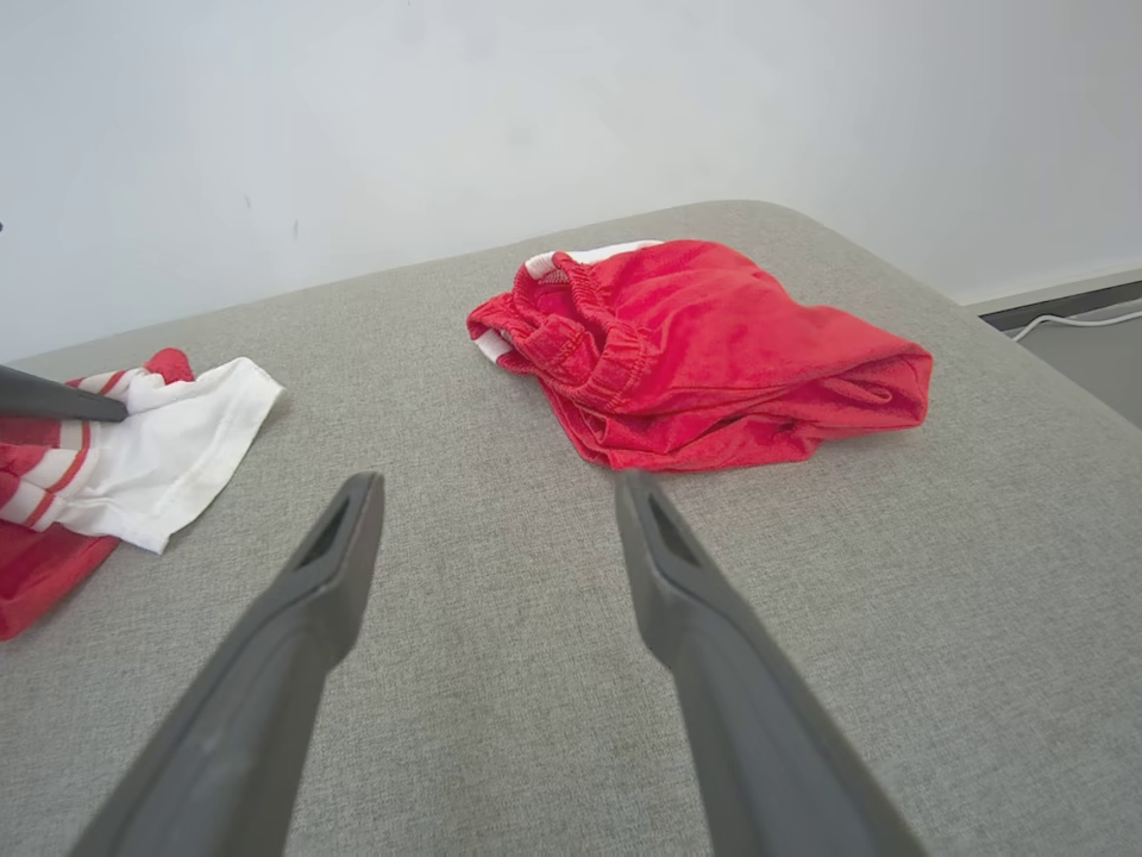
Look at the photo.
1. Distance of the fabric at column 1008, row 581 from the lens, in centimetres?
Around 20.6 cm.
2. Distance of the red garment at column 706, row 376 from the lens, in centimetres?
Around 23.5 cm.
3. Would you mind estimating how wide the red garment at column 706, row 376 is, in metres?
Something like 0.170 m.
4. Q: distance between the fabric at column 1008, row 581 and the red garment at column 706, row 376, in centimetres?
Somewhere around 13.2 cm.
